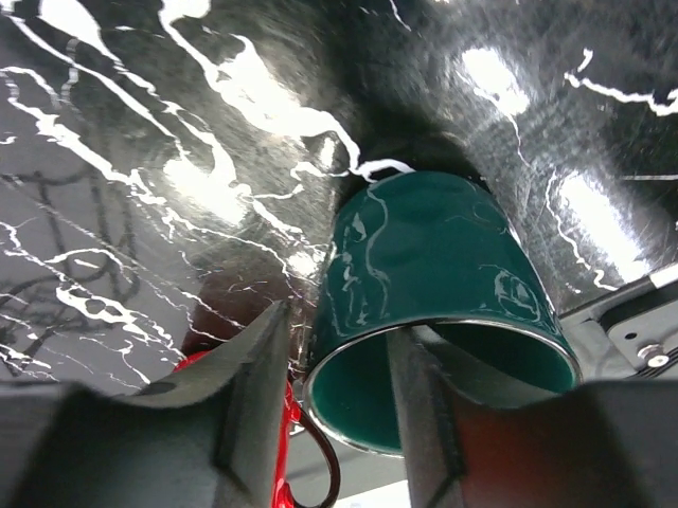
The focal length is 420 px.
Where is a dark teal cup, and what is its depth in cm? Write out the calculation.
Position in the image: (427, 253)
Edges: (309, 349), (530, 264)
Apparent span = √((530 - 309)² + (349 - 264)²) = 237 px
Actual span ≈ 7.9 cm
Depth = focal length × actual span / apparent span = 420 × 7.9 / 237 = 14.0 cm
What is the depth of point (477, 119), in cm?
15.9
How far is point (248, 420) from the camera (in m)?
0.077
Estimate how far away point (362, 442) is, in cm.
16.0
